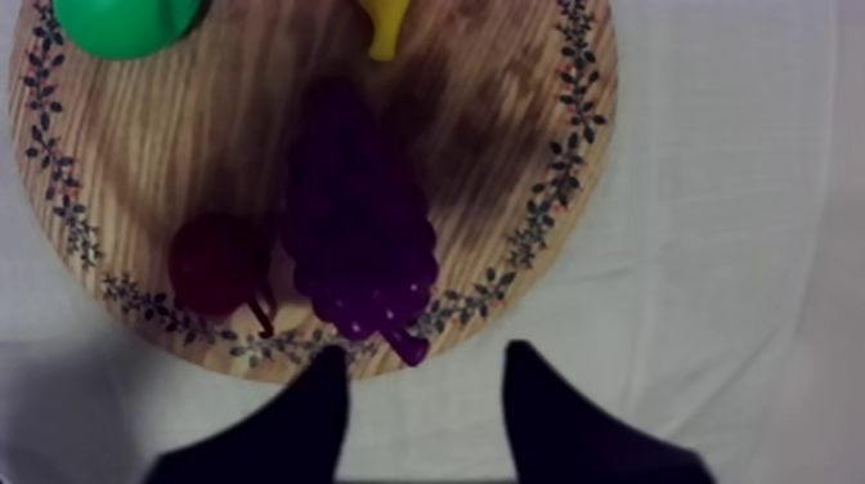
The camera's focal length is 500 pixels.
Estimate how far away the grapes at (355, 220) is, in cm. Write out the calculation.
Physical span: about 6.2 cm
Edges: (285, 211), (434, 231)
Span in pixels = sqrt((434 - 285)^2 + (231 - 211)^2) = 150 px
Depth = focal length * physical span / span in pixels = 500 * 6.2 / 150 = 20.7 cm
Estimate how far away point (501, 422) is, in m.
0.307
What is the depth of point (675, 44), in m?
0.244
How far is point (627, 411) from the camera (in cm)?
33.5
